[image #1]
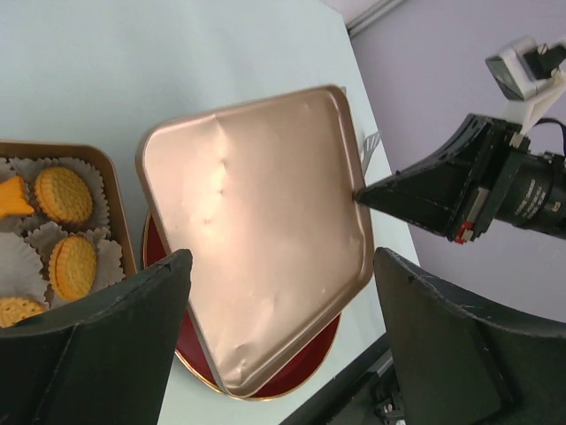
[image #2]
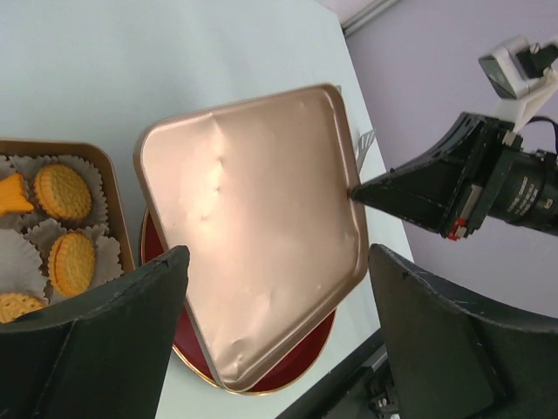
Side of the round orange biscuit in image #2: left.
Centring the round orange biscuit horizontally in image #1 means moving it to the right.
